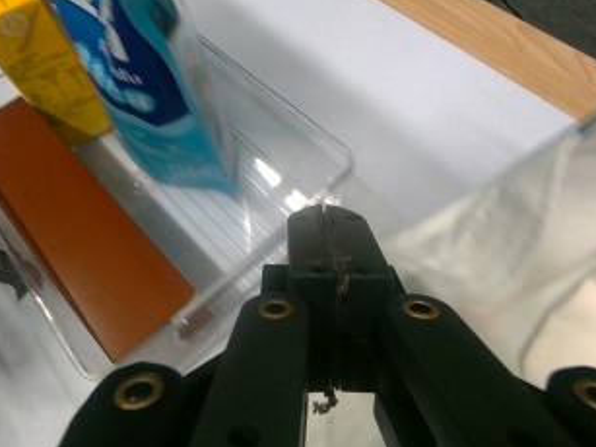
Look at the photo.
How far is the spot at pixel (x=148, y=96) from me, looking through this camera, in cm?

19.1 centimetres.

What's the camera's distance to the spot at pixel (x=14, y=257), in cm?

21.8 centimetres.

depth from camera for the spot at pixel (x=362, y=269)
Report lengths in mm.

85 millimetres.

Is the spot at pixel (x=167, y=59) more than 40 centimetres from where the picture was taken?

No.

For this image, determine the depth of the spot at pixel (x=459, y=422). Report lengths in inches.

2.0 inches.

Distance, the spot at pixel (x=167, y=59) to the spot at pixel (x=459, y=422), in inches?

6.8 inches.

